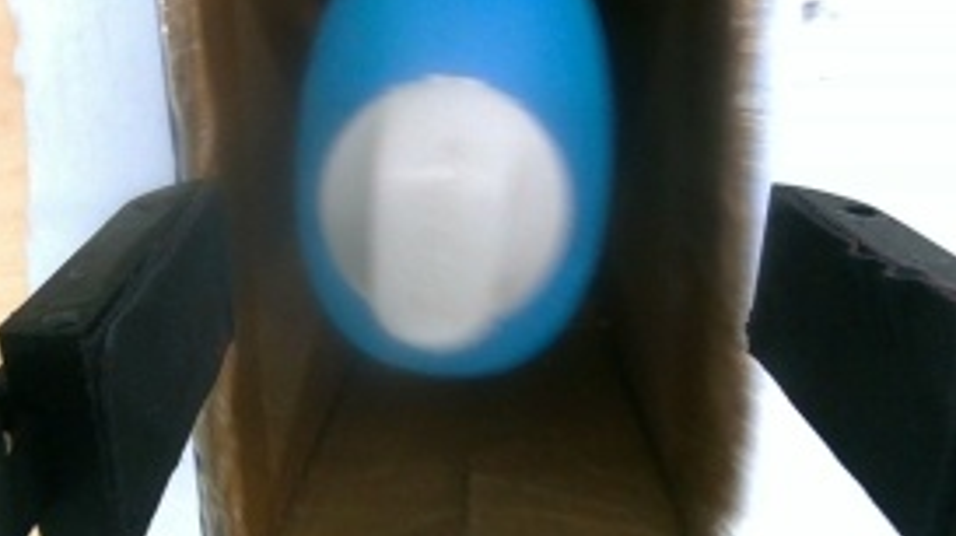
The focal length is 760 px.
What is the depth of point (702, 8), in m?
0.135
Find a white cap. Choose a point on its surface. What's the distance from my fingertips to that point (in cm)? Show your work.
Where the fingertips would meet: at (478, 226), depth: about 11.4 cm
White cap: at (446, 183), depth: about 10.7 cm
Forward = object depth - fingertip depth = 10.7 - 11.4 = -0.7 cm
Right of the fingertips: about -0.5 cm
Down from the fingertips: about -0.6 cm
Distance = sqrt(forward^2 + right^2 + down^2) = sqrt((-0.7)^2 + (-0.5)^2 + (-0.6)^2) = 1.0 cm
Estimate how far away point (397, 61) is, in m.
0.117
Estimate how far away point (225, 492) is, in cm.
12.7
